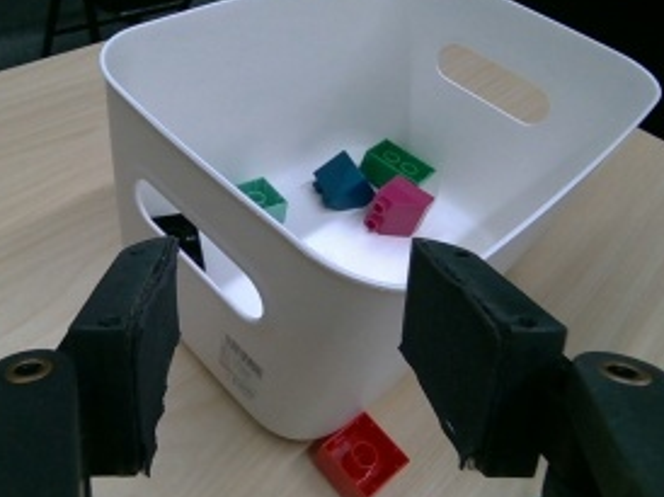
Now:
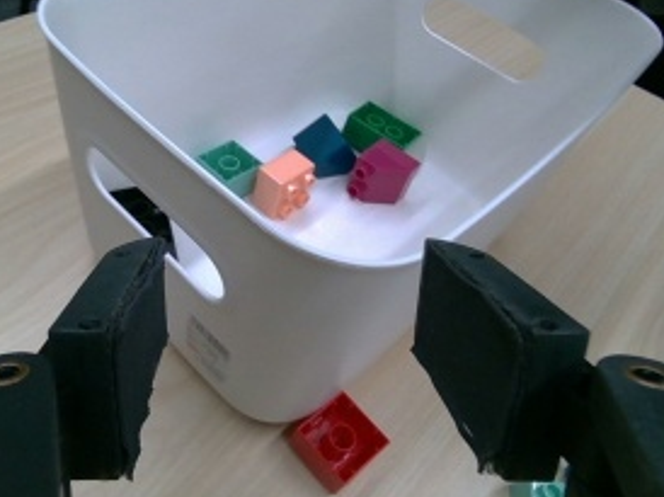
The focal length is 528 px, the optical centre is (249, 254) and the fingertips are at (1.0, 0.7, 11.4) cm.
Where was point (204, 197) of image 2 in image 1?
[244, 219]
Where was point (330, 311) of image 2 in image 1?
[357, 331]
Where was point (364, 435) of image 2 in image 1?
[385, 453]
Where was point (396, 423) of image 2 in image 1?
[415, 443]
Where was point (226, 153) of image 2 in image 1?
[254, 189]
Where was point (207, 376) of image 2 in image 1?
[235, 394]
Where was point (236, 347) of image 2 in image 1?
[268, 366]
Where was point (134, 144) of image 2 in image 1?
[180, 173]
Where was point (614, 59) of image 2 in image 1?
[617, 106]
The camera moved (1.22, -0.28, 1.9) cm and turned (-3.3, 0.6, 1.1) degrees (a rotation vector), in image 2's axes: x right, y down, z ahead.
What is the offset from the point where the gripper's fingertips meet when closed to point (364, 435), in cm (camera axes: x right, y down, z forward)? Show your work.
In image 1: (385, 453)
Lens distortion: small
Without the rotation = (385, 453) rotated by (3.3, -0.6, -1.1) degrees = (380, 416)
Shift in y = 416 - 435 = -19 px
Pixels from centre = 416 - 254 = 162 px
Depth = (focal length × move down - pixels from centre × move ahead) / shift = (528 × (-0.28) - 162 × 1.9) / (-19) = (-147.84 - 307.8) / (-19) = -455.64 / (-19) = 24.0 cm
Right of the camera = (x - centre x) × depth / focal length = (364 - 249) × 24.0 / 528 = 5.2 cm
Down from the camera = (y - centre y) × depth / focal length = (435 - 254) × 24.0 / 528 = 8.2 cm
Offset = (right, down, depth) - fingertips = (5.2, 8.2, 24.0) - (1.0, 0.7, 11.4) = (4.2, 7.5, 12.6) cm
Between the fingers? no
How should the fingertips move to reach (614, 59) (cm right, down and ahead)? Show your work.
In image 1: (617, 106)
Lens distortion: small
Without the rotation = (617, 106) rotated by (3.3, -0.6, -1.1) degrees = (612, 67)
Shift in y = 67 - 59 = 8 px, too small to triangulate
Depth ≈ 27.3 cm
Right of the camera ≈ 19.1 cm
Down from the camera ≈ -10.2 cm
Offset = (right, down, depth) - fingertips = (19.1, -10.2, 27.3) - (1.0, 0.7, 11.4) = (18.1, -10.9, 15.9) cm
Between the fingers? no
